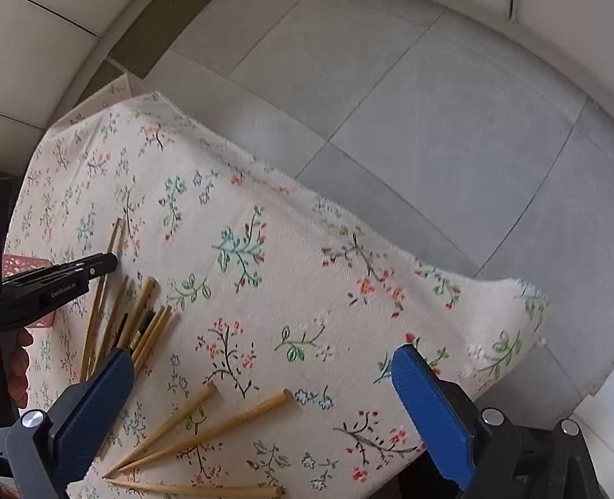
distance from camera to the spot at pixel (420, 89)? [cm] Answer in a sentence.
The depth of the spot at pixel (420, 89) is 44.8 centimetres.
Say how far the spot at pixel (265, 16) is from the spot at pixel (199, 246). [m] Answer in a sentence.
The spot at pixel (265, 16) and the spot at pixel (199, 246) are 0.651 metres apart.
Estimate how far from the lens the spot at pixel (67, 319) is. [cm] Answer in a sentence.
The estimated depth of the spot at pixel (67, 319) from the camera is 29.9 centimetres.
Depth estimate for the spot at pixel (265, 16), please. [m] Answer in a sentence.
Measured from the camera, the spot at pixel (265, 16) is 0.594 metres away.
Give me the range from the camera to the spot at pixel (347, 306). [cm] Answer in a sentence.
Measured from the camera, the spot at pixel (347, 306) is 18.2 centimetres away.
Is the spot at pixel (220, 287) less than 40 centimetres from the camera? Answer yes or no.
Yes
